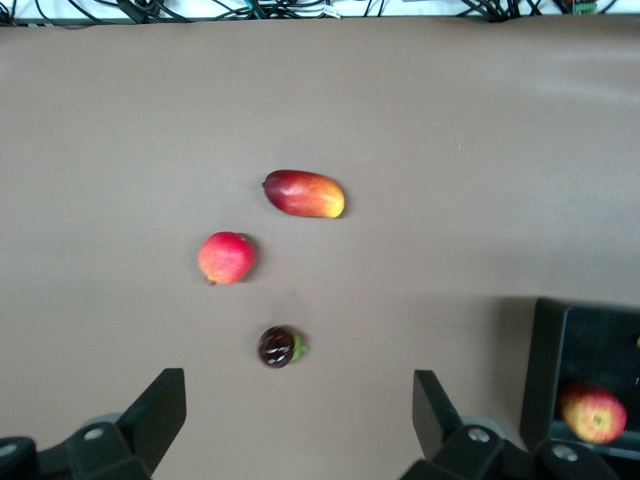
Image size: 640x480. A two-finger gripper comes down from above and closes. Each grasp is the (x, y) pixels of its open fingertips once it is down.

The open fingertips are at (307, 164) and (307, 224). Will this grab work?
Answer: Yes

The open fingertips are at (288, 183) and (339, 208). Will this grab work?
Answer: No

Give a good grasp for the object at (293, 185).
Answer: [[302, 223], [307, 165]]

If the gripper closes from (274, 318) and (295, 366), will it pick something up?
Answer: Yes

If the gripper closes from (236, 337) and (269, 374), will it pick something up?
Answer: No

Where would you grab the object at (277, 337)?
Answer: [[260, 327], [302, 361]]

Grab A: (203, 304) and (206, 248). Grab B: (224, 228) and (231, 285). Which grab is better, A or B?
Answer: B

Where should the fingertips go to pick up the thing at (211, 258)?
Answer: [[221, 228], [234, 286]]

